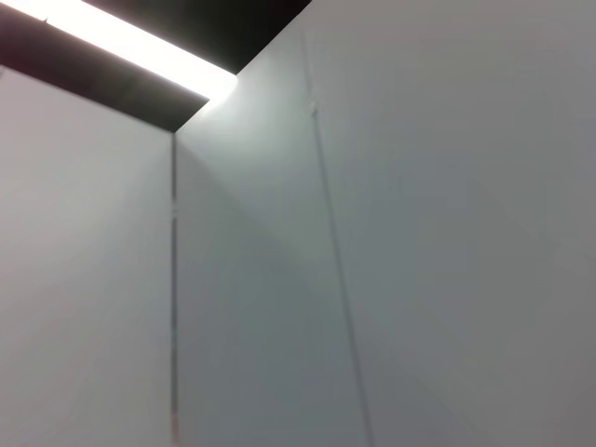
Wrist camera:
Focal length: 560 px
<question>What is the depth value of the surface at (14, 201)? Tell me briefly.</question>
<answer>Around 862 mm.</answer>
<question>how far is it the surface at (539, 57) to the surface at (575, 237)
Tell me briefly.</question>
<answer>They're about 171 mm apart.</answer>
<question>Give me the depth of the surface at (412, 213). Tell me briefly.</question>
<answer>597 mm from the camera.</answer>
